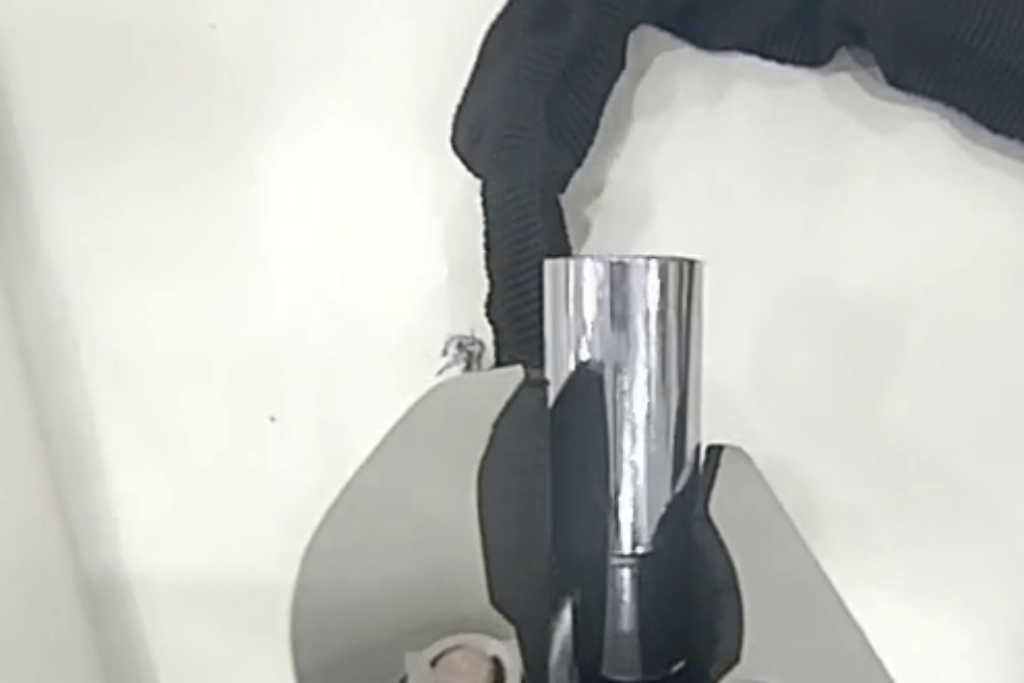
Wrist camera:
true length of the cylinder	2 inches
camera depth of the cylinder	5 inches
